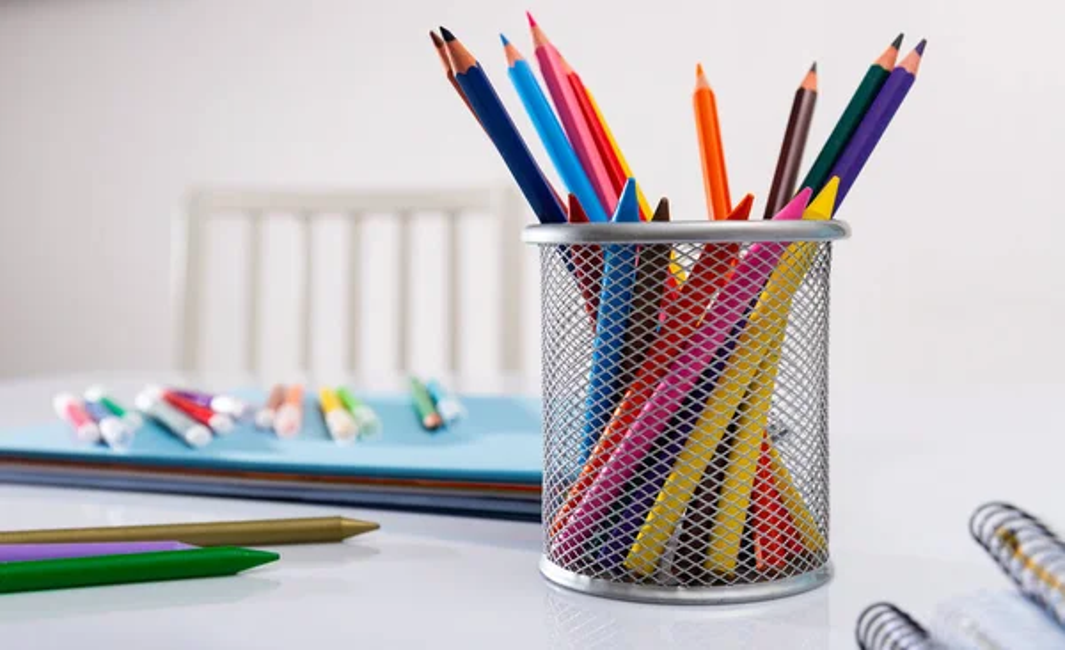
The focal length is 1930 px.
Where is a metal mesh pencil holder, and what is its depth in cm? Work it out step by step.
Location: (687, 409)
Edge pixels: (684, 224), (687, 601)
Size in the image = √((687 - 684)² + (601 - 224)²) = 377 px
Real size ≈ 9.9 cm
Depth = focal length × real size / size in the image = 1930 × 9.9 / 377 = 50.7 cm
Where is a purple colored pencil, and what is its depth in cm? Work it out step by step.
Location: (666, 457)
Edge pixels: (606, 567), (755, 301)
Size in the image = √((755 - 606)² + (567 - 301)²) = 305 px
Real size ≈ 8.0 cm
Depth = focal length × real size / size in the image = 1930 × 8.0 / 305 = 50.6 cm
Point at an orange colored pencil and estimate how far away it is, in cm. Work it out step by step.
Location: (659, 354)
Edge pixels: (552, 531), (751, 198)
Size in the image = √((751 - 552)² + (531 - 198)²) = 388 px
Real size ≈ 10.2 cm
Depth = focal length × real size / size in the image = 1930 × 10.2 / 388 = 50.7 cm
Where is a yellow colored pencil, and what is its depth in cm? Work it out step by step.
Location: (728, 404)
Edge pixels: (646, 574), (835, 180)
Size in the image = √((835 - 646)² + (574 - 180)²) = 437 px
Real size ≈ 11.4 cm
Depth = focal length × real size / size in the image = 1930 × 11.4 / 437 = 50.3 cm
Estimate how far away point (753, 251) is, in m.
0.49
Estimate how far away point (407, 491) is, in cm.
64.2
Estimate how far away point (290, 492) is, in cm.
65.4
